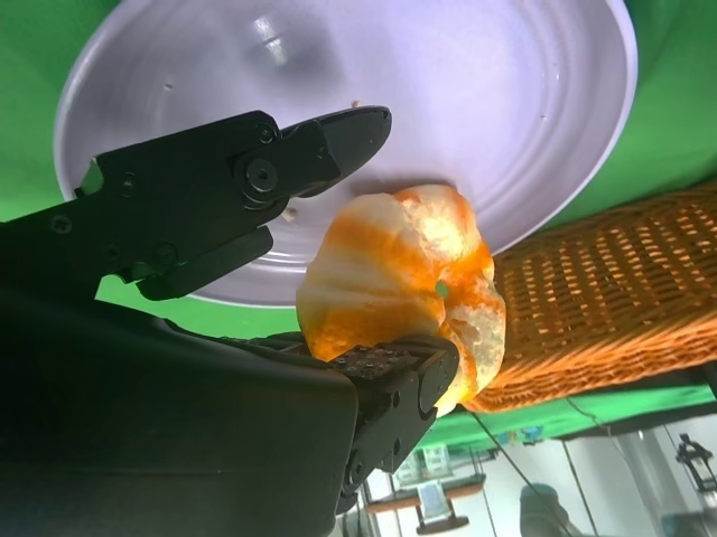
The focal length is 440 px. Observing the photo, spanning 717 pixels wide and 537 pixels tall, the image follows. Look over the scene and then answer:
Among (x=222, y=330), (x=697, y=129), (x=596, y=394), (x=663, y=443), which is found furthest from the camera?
(x=663, y=443)

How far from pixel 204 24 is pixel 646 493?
171.7 centimetres

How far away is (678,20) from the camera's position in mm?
150

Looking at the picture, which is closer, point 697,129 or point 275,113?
point 275,113

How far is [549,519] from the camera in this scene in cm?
124.6

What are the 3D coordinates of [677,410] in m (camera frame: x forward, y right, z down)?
(1.033, 0.752, 0.343)

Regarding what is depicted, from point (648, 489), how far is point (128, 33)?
1.723 metres

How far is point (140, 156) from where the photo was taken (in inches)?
2.69

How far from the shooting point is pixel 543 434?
3.004ft

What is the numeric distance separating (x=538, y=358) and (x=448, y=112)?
5.21 inches

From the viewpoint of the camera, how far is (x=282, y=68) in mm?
135

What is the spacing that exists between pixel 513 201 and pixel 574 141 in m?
0.044

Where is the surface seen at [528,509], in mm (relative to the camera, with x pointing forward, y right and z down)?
(1285, 490, 724)

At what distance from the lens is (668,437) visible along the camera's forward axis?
1.264 meters

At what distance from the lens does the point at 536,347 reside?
22.6cm

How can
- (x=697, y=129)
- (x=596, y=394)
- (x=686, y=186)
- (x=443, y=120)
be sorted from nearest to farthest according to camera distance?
1. (x=443, y=120)
2. (x=697, y=129)
3. (x=686, y=186)
4. (x=596, y=394)

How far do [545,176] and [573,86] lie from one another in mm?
50

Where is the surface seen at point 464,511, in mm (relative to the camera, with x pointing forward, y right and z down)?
(1742, 405, 988)

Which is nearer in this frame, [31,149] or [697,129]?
[31,149]

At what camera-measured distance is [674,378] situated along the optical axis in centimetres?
71.9

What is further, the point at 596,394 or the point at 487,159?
the point at 596,394

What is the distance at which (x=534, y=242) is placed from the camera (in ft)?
0.901

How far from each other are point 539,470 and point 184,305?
1807 millimetres
